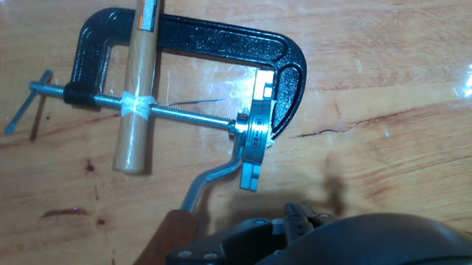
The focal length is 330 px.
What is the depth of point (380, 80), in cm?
43.6
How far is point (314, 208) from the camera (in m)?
0.437
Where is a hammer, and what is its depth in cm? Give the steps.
Pixel: (136, 99)
Opposite edges: (124, 84), (151, 87)
Apparent size = √((151 − 124)² + (87 − 84)²) = 27 px
Actual size ≈ 3.1 cm
Depth = focal length × actual size ÷ apparent size = 330 × 3.1 ÷ 27 = 37.9 cm
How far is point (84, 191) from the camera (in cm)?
44.3
